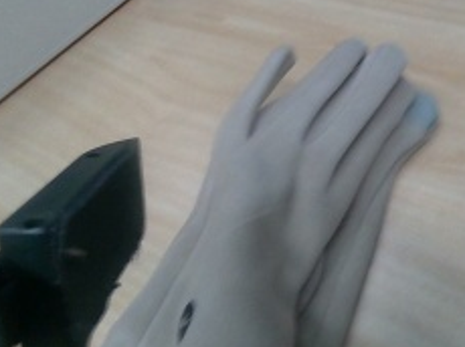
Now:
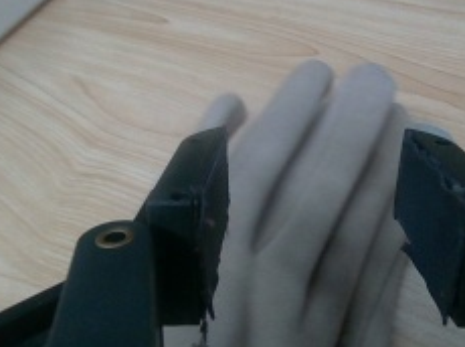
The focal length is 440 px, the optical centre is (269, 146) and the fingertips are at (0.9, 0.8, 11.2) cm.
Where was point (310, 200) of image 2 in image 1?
[345, 116]
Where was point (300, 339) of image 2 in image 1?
[325, 204]
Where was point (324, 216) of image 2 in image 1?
[352, 128]
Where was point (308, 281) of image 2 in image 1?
[335, 167]
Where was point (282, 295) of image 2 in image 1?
[317, 173]
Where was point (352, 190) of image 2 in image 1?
[373, 114]
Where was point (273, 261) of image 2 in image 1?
[315, 152]
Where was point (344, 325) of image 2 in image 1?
[353, 202]
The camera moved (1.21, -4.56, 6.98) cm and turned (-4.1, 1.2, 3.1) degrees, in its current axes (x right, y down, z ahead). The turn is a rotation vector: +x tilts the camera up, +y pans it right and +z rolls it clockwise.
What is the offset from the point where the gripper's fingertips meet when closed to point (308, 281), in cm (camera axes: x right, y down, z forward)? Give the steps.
In image 1: (335, 167)
Lens distortion: small
Corrected for the turn = (335, 167) rotated by (4.1, -1.2, -3.1) degrees = (326, 132)
Shift in y = 132 − 281 = -149 px
Pixels from centre = 132 − 146 = -14 px
Depth = (focal length × move down − pixels from centre × move ahead) ÷ shift = (440 × (-4.56) − (-14) × 6.98) ÷ (-149) = (-2006.4 − (-97.72)) ÷ (-149) = -1908.68 ÷ (-149) = 12.8 cm
Right of the camera = (x − centre x) × depth ÷ focal length = (308 − 269) × 12.8 ÷ 440 = 1.1 cm
Down from the camera = (y − centre y) × depth ÷ focal length = (281 − 146) × 12.8 ÷ 440 = 3.9 cm
Offset = (right, down, depth) − fingertips = (1.1, 3.9, 12.8) − (0.9, 0.8, 11.2) = (0.2, 3.1, 1.6) cm
Between the fingers? no
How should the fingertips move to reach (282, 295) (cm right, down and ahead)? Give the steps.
In image 1: (317, 173)
Lens distortion: small
Corrected for the turn = (317, 173) rotated by (4.1, -1.2, -3.1) degrees = (308, 139)
Shift in y = 139 − 295 = -156 px
Pixels from centre = 139 − 146 = -7 px
Depth = (focal length × move down − pixels from centre × move ahead) ÷ shift = (440 × (-4.56) − (-7) × 6.98) ÷ (-156) = (-2006.4 − (-48.86)) ÷ (-156) = -1957.54 ÷ (-156) = 12.5 cm
Right of the camera = (x − centre x) × depth ÷ focal length = (282 − 269) × 12.5 ÷ 440 = 0.4 cm
Down from the camera = (y − centre y) × depth ÷ focal length = (295 − 146) × 12.5 ÷ 440 = 4.2 cm
Offset = (right, down, depth) − fingertips = (0.4, 4.2, 12.5) − (0.9, 0.8, 11.2) = (-0.5, 3.4, 1.3) cm
Between the fingers? no
